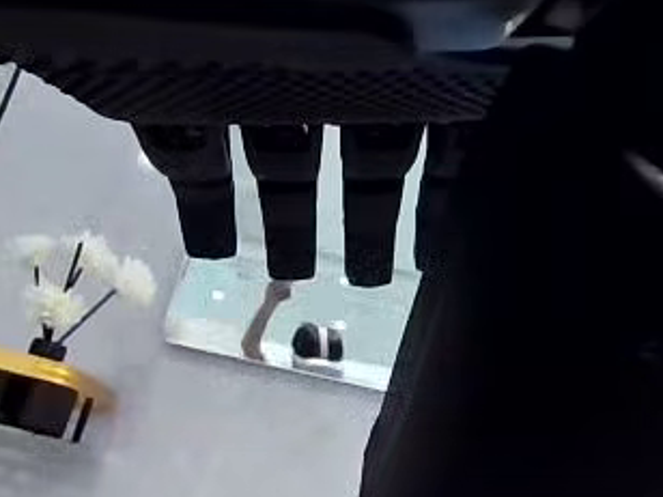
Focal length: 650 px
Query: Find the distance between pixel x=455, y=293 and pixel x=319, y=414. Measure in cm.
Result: 55.3
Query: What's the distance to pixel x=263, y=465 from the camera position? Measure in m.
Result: 0.568
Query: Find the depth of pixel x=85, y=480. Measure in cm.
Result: 57.2
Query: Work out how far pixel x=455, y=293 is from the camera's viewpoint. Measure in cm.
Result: 5.2
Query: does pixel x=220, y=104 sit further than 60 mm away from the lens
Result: yes
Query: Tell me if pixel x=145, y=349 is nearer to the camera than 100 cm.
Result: yes
